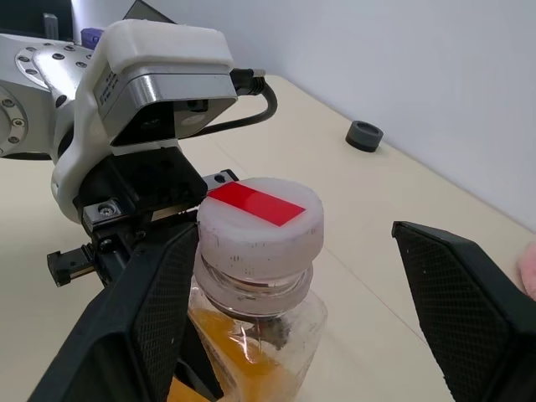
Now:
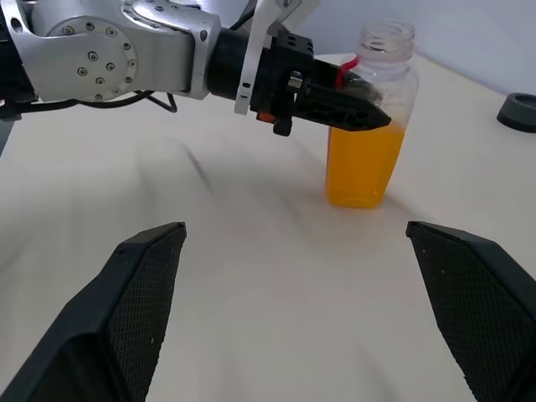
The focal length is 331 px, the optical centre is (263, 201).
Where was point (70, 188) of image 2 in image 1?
out of view
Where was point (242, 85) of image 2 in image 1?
moved
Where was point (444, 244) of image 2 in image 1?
on the gripper
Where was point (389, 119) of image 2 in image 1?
moved
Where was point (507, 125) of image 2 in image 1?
[353, 145]
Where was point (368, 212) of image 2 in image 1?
hidden
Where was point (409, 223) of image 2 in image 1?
on the gripper
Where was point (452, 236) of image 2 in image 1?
on the gripper
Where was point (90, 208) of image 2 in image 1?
out of view
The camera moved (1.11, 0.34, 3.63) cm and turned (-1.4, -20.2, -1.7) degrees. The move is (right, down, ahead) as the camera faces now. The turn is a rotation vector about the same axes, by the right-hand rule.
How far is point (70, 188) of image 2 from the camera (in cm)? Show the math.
Match in image 1: out of view, so can't triangulate
Depth ≈ 32.1 cm
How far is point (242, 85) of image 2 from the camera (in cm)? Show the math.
Match in image 1: it moved, so can't triangulate
Depth ≈ 23.1 cm
